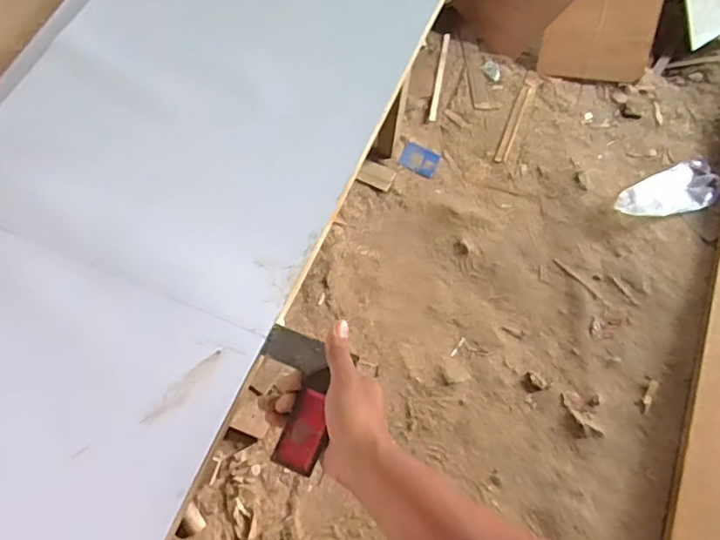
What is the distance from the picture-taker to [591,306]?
157.5 cm

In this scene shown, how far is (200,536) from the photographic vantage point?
129.7 cm

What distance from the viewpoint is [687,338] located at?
151.3cm

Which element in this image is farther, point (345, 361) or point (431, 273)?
point (431, 273)

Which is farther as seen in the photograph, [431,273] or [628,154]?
[628,154]

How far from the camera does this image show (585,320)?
5.115 feet

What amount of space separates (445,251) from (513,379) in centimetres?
42.1

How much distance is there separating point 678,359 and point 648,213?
1.425 ft

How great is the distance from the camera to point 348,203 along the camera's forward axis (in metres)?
1.655

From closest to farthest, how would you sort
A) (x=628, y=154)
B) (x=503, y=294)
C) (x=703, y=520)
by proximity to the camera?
(x=703, y=520)
(x=503, y=294)
(x=628, y=154)

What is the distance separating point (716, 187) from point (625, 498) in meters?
1.021

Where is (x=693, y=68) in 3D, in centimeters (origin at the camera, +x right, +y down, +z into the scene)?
(121.4, -73.5, 200.3)

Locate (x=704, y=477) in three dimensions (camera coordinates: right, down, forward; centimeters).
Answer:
(83.1, 50.1, 132.7)

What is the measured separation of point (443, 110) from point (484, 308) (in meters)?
0.695

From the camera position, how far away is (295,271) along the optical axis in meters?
0.609

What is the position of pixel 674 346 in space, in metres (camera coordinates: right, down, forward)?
(0.862, 0.209, 1.509)

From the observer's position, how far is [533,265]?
1.652 m

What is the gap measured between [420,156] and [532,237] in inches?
16.92

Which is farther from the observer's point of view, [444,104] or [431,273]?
[444,104]

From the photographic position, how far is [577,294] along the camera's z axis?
1593 millimetres

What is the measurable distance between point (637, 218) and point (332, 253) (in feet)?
3.104

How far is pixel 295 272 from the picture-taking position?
1.997ft

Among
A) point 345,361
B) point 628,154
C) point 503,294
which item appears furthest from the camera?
point 628,154
